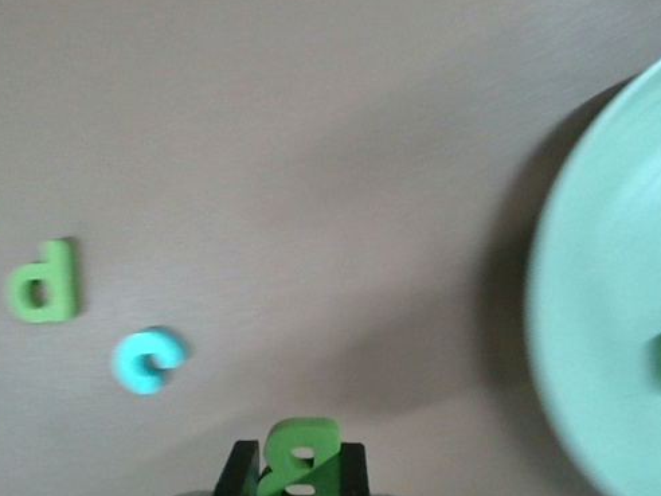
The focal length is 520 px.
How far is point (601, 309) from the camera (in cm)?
20.3
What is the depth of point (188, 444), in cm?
21.6
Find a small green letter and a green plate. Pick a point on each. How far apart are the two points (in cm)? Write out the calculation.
Small green letter: pixel (40, 288), depth: about 21.0 cm
Green plate: pixel (644, 250), depth: about 20.2 cm
Gap across the image: about 24.0 cm
Depth gap = 21.0 - 20.2 = 0.8 cm
Total distance = sqrt(gap across the image^2 + depth gap^2) = sqrt(24.0^2 + 0.8^2) = 24.0 cm
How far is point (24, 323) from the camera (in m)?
0.211
